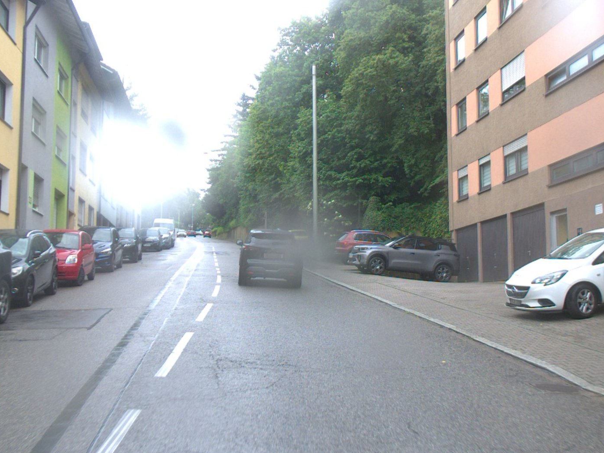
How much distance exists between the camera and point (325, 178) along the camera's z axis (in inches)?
1557

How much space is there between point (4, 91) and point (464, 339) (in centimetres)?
1839

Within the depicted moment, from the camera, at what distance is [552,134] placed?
852 inches

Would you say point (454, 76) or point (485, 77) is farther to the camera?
point (454, 76)

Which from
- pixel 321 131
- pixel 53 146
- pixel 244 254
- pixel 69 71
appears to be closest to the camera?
pixel 244 254

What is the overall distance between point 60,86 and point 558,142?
70.6 ft

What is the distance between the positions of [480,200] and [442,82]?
8.30 m

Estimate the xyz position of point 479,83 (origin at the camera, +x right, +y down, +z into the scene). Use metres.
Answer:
(6.82, -5.23, 27.29)

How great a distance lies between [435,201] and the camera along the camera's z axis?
135ft

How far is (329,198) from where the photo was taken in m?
39.3

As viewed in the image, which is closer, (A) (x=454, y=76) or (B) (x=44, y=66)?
(B) (x=44, y=66)

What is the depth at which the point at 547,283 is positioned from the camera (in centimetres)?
1262

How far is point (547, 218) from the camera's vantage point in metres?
21.8

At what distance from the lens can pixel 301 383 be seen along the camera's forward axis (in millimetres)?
7238

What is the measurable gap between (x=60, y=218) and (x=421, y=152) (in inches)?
731

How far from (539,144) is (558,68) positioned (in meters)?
2.23

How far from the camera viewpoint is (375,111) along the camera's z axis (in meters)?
37.2

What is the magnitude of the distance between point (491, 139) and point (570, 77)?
18.4 ft

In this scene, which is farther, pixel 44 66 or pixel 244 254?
pixel 44 66

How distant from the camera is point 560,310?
12051 millimetres

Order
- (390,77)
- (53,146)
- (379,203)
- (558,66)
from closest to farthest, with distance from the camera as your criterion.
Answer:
(558,66), (53,146), (390,77), (379,203)

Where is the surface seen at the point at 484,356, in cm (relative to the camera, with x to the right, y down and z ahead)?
(240, 163, 931)

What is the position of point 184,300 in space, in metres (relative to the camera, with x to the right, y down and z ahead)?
(-2.60, 1.55, 15.37)
